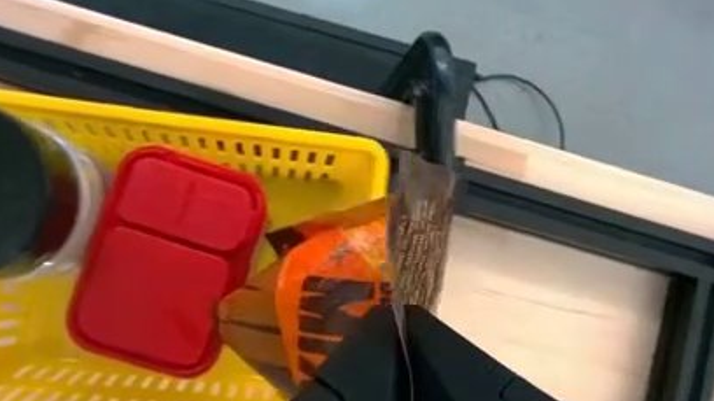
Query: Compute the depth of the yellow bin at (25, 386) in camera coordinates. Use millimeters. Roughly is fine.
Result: 209
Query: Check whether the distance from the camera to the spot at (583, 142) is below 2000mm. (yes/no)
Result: Yes
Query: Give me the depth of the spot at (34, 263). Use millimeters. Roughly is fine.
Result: 147
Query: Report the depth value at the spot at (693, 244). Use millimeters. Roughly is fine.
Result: 263
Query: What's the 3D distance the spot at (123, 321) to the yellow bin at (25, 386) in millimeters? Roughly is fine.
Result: 79
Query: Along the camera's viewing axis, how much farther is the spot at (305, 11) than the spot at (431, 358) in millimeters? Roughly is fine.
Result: 1052
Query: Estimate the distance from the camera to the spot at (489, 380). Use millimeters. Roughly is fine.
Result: 73
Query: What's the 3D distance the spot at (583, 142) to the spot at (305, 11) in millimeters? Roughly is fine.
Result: 611
